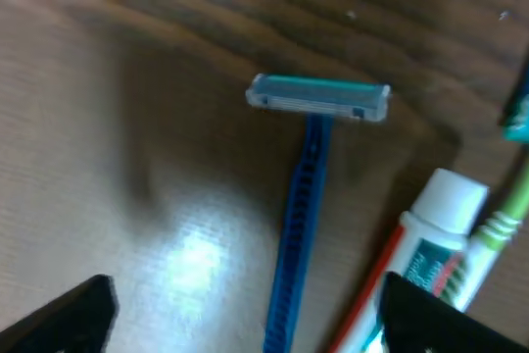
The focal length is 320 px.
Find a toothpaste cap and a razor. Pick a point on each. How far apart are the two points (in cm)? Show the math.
Toothpaste cap: at (447, 201), depth: about 10.6 cm
Razor: at (310, 196), depth: about 12.2 cm
Difference across the image: about 4.3 cm
Depth difference = 12.2 - 10.6 = 1.6 cm
Distance = sqrt(difference across the image^2 + depth difference^2) = sqrt(4.3^2 + 1.6^2) = 4.6 cm
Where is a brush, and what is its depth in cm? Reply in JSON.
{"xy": [511, 201], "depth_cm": 11.9}
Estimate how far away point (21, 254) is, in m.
0.130
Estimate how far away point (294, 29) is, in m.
0.109
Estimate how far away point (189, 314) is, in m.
0.137
